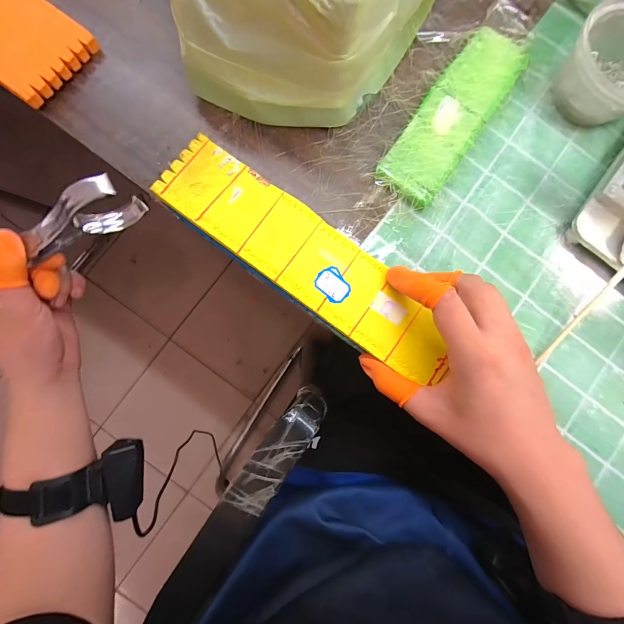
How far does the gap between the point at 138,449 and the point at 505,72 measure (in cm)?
50.3

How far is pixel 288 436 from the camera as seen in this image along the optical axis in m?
0.311

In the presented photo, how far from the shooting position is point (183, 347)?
935 mm

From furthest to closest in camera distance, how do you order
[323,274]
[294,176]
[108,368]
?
[108,368]
[294,176]
[323,274]

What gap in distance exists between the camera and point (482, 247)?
0.964 feet

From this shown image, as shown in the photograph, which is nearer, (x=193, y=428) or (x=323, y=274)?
(x=323, y=274)

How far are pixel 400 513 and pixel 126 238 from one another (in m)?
0.934

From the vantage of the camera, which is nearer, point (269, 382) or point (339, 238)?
point (339, 238)

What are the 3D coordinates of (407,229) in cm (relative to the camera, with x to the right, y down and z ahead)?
(8.7, -7.5, 29.0)

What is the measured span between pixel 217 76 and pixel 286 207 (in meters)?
0.113

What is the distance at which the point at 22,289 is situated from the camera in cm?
26.7

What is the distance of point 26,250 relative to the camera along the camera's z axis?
0.886 feet

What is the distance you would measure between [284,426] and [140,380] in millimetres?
755

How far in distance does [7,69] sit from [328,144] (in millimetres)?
273

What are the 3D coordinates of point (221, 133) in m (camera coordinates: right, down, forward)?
(-0.081, -0.161, 0.288)

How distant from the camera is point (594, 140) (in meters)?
0.307

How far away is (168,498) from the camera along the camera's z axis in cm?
85.2

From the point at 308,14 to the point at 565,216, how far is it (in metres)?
0.275

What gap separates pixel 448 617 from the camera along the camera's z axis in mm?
239

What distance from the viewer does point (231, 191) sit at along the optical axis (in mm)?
260

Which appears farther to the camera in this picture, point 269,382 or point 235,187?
point 269,382

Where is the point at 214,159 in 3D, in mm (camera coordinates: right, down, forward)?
(-80, -125, 262)

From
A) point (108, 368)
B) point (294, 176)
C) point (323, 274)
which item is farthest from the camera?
point (108, 368)
